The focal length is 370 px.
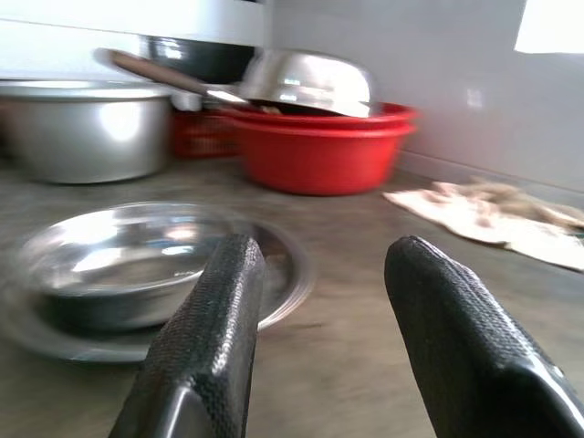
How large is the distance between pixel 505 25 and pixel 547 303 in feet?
1.31

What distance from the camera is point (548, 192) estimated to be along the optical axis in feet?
1.60

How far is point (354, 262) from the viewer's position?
13.31 inches

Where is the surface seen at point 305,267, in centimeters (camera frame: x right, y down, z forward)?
(0.8, 3.7, 26.4)

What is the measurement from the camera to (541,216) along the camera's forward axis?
0.45 metres

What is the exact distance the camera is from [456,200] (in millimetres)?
499

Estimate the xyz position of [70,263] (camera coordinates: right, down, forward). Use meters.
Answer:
(-0.158, 0.034, 0.261)

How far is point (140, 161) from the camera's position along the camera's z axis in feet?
1.73

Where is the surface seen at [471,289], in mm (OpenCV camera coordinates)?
(34, 14, 70)

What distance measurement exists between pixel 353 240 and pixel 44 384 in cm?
27.8

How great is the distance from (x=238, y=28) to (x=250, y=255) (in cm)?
92.4

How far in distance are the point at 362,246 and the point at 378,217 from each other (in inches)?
3.49

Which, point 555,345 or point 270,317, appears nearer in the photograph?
point 270,317

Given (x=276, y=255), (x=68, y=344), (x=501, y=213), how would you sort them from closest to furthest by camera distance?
1. (x=68, y=344)
2. (x=276, y=255)
3. (x=501, y=213)

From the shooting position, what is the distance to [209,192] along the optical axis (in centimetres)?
50.6

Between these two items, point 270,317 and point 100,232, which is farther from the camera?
point 100,232

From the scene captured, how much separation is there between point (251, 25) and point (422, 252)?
0.94 meters

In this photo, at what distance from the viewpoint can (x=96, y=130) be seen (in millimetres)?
470

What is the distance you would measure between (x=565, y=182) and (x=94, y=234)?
53.8cm

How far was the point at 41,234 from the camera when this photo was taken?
25.1cm

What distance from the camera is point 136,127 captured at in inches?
19.58

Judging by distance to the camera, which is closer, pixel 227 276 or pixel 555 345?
pixel 227 276

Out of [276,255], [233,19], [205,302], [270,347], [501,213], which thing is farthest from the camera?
[233,19]
